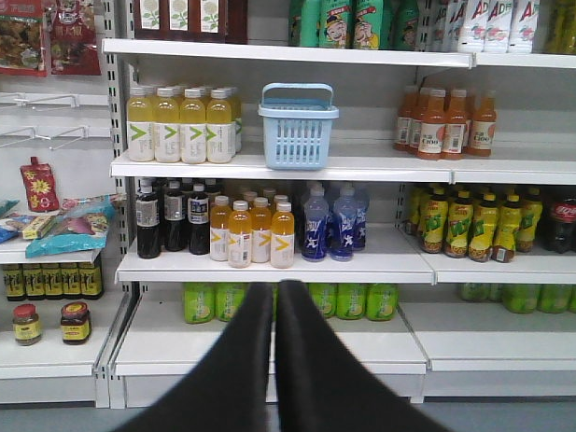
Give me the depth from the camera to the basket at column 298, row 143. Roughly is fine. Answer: I'd say 1.1m.
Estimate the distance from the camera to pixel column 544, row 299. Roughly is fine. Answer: It's about 1.6m away.
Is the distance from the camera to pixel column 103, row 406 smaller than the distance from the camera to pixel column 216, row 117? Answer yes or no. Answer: No.
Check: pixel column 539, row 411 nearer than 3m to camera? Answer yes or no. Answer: Yes.
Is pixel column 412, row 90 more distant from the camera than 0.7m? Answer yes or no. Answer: Yes.
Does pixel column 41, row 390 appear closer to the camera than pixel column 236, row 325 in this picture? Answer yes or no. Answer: No.
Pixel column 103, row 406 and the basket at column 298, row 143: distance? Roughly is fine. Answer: Estimated: 0.9m.
